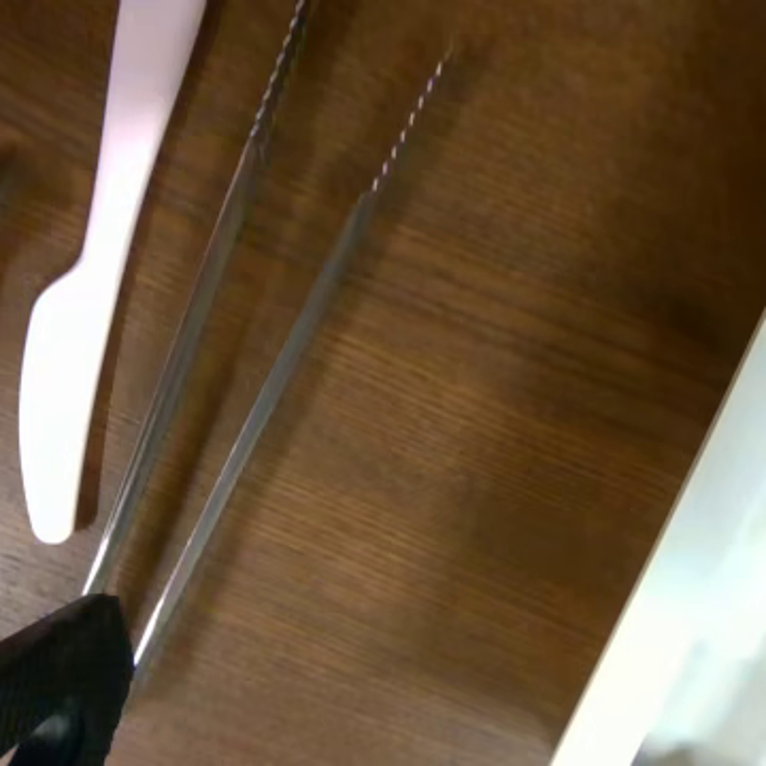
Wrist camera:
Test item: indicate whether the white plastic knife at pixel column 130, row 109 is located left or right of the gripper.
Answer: Easy: left.
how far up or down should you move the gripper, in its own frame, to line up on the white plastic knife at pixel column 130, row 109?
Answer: Shift 2.2 inches up.
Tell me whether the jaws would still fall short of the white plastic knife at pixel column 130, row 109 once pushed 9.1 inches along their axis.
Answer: Nope
